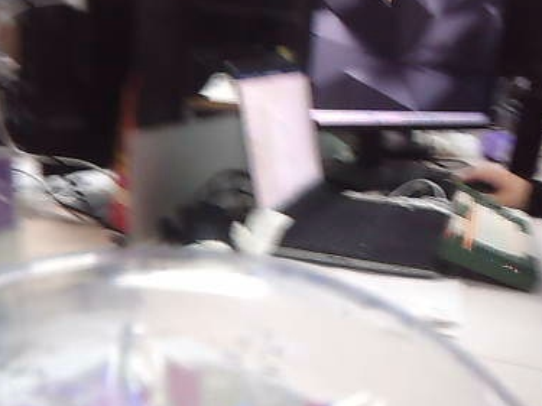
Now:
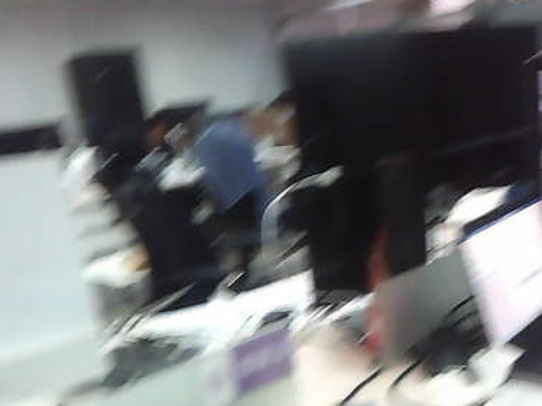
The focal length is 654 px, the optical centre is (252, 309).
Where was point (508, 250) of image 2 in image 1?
[274, 112]
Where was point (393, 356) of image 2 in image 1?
[140, 228]
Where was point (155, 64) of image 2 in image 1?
out of view
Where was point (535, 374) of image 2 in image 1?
[295, 250]
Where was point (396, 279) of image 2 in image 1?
[149, 135]
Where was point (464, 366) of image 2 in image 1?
[223, 238]
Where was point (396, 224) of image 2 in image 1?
[150, 72]
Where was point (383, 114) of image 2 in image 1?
out of view
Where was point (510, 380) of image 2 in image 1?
[275, 253]
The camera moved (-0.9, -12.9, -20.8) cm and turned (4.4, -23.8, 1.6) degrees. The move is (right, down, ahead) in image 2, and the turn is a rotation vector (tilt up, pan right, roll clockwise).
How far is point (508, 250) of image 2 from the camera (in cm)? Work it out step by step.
Match in image 1: (274, 112)
Lens distortion: small
With the camera's turn undone = (274, 112) rotated by (-4.4, 23.8, -1.6) degrees = (558, 144)
Shift in y = 144 - 250 = -106 px
Pixels from centre = 144 - 309 = -165 px
Depth = (focal length * move down - pixels from centre * move ahead) / shift = (654 * (-12.9) - (-165) * (-20.8)) / (-106) = (-8436.6 - 3432) / (-106) = -11868.6 / (-106) = 112.0 cm
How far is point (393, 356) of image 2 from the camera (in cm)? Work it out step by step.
Match in image 1: (140, 228)
Lens distortion: small
With the camera's turn undone = (140, 228) rotated by (-4.4, 23.8, -1.6) degrees = (414, 278)
Shift in y = 278 - 356 = -78 px
Pixels from centre = 278 - 309 = -31 px
Depth = (focal length * move down - pixels from centre * move ahead) / shift = (654 * (-12.9) - (-31) * (-20.8)) / (-78) = (-8436.6 - 644.8) / (-78) = -9081.4 / (-78) = 116.4 cm
